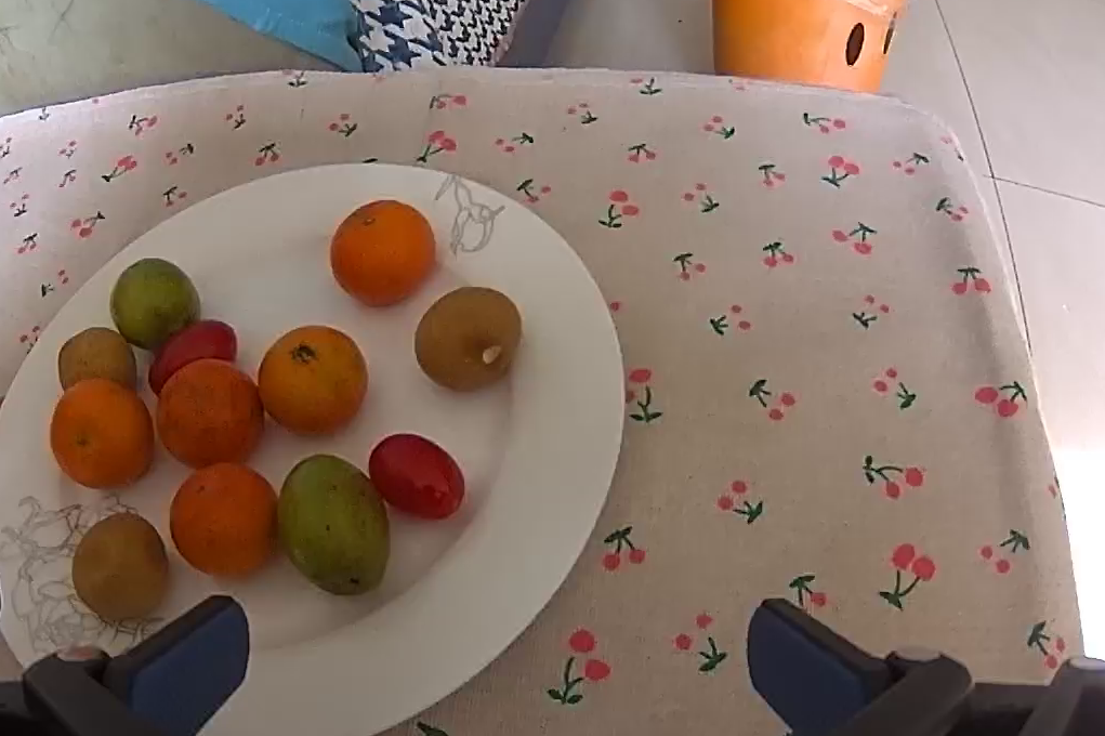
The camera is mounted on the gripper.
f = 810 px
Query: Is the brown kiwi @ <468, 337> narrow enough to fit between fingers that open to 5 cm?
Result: yes
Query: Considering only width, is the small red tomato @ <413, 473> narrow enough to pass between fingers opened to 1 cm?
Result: no
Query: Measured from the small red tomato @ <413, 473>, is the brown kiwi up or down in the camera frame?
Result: up
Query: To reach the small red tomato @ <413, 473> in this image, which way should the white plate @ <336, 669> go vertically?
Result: up
